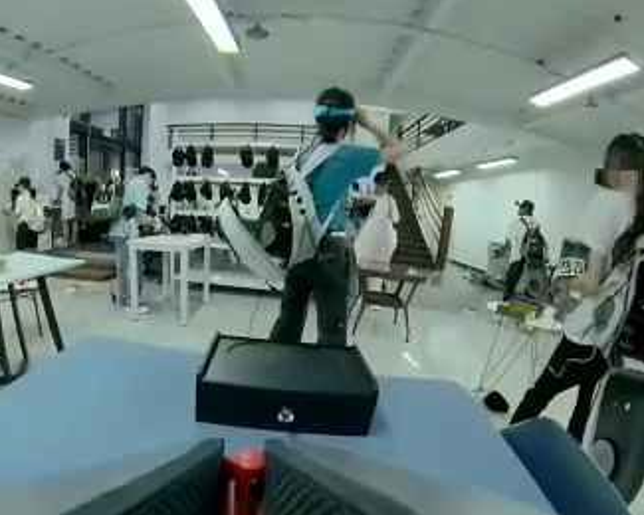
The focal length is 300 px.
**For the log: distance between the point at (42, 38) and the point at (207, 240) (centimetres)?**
272.1 cm

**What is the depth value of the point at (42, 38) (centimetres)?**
176.9 cm

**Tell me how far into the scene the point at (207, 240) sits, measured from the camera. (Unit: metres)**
2.873 m

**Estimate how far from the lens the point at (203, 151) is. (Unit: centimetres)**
312.5 cm

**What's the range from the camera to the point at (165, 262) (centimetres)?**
313.4 cm

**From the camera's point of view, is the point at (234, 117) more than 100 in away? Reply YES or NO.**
YES

